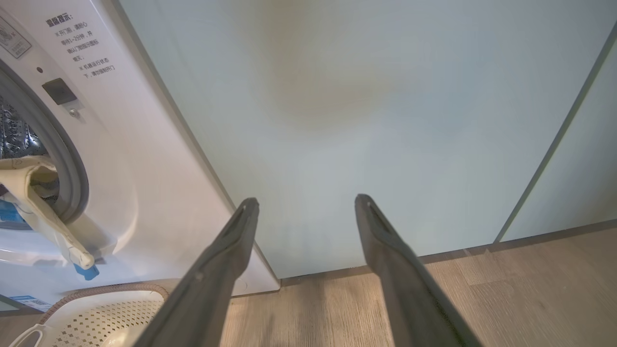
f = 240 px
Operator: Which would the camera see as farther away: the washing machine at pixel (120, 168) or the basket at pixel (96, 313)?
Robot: basket
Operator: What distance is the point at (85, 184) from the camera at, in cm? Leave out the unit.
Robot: 29.0
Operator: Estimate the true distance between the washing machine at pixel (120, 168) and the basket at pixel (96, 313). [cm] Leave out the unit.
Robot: 40.8
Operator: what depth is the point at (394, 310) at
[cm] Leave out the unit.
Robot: 6.8
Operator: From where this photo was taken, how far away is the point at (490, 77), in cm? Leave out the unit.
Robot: 21.8
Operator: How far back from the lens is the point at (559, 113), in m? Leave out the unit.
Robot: 0.255
